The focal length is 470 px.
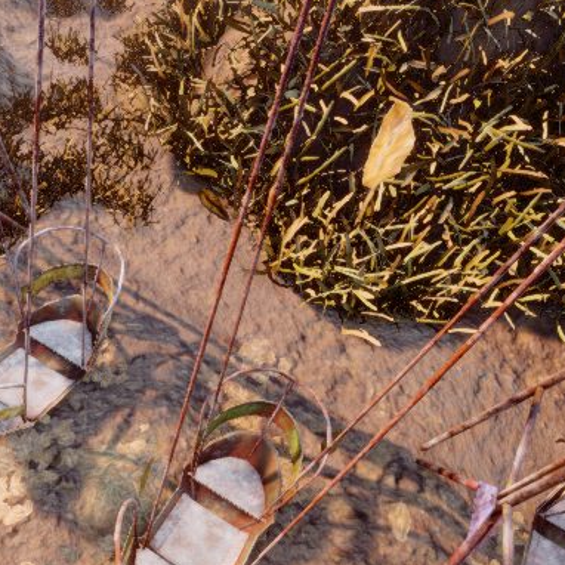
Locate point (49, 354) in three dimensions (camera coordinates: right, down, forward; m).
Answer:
(-2.76, 0.85, 5.24)

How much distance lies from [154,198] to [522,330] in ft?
20.3

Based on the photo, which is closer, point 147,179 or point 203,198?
point 203,198

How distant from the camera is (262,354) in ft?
20.3

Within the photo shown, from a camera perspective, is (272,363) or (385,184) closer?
(272,363)

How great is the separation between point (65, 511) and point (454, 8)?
28.2ft

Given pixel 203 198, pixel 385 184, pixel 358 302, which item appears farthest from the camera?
pixel 385 184

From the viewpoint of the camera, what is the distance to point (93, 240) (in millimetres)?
6786

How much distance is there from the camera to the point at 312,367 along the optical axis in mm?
6285

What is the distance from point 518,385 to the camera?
7316mm

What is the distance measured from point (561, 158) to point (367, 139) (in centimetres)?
287

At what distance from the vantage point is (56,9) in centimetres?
1143

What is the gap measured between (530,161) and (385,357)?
375cm

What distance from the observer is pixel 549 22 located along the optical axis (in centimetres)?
771

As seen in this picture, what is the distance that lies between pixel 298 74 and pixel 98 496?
6950 millimetres

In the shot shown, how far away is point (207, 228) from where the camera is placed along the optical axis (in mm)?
7575

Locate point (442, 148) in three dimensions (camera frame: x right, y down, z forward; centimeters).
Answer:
(227, -186, 763)

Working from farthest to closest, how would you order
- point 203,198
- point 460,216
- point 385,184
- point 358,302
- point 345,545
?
point 385,184 → point 460,216 → point 358,302 → point 345,545 → point 203,198

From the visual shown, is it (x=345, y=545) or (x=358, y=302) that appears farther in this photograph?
(x=358, y=302)

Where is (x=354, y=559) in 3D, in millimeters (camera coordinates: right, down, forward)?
(751, 2910, 4676)

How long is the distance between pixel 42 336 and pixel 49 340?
106mm

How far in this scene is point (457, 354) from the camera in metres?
2.16

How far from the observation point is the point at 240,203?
25.2ft
